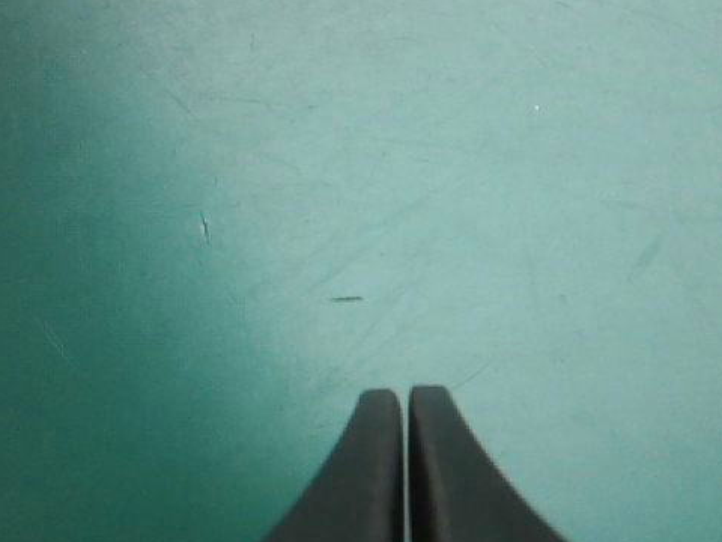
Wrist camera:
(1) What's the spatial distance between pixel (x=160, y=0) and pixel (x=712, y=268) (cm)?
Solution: About 20.6 cm, straight-line.
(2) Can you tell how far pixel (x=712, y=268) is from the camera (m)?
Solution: Pixel (x=712, y=268) sits about 0.237 m away.
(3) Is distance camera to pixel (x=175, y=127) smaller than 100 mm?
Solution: no
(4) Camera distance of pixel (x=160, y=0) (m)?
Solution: About 0.259 m from the camera.
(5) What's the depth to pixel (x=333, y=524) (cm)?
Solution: Its depth is about 7.9 cm.
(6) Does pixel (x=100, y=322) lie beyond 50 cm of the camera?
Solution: no
